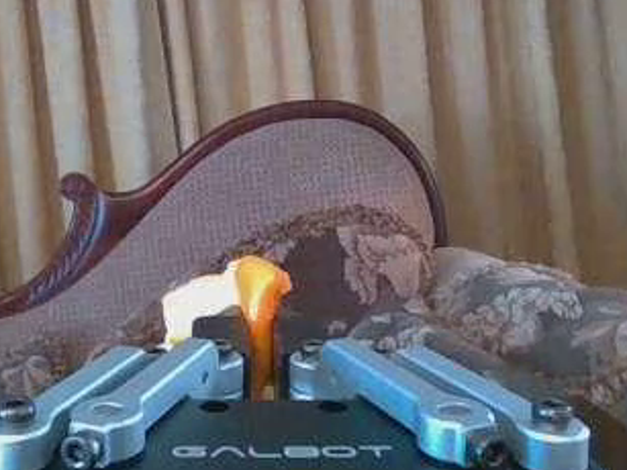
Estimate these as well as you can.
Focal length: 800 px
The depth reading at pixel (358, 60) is 234 cm.
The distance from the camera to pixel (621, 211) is 253 cm.
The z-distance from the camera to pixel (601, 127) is 250 cm.
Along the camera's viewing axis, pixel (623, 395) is 102 cm out.
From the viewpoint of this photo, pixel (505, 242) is 246 cm away.
